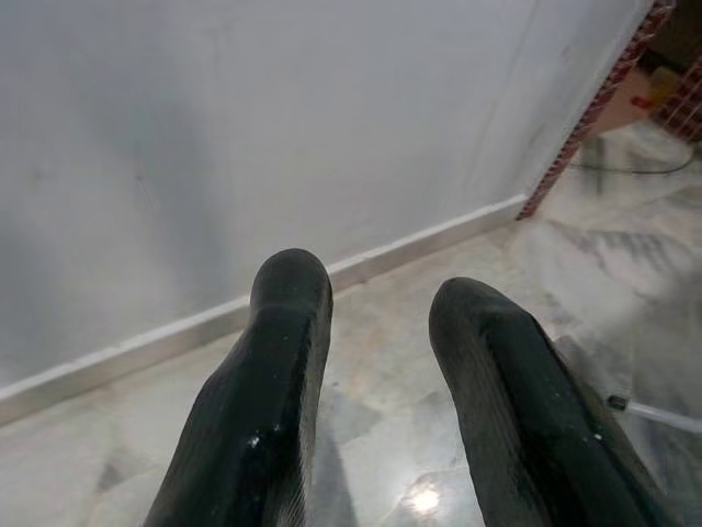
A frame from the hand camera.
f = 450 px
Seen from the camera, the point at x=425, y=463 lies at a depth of 79.6 cm.
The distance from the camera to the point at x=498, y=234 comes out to 115.2 cm.
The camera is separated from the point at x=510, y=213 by 114.8 cm.
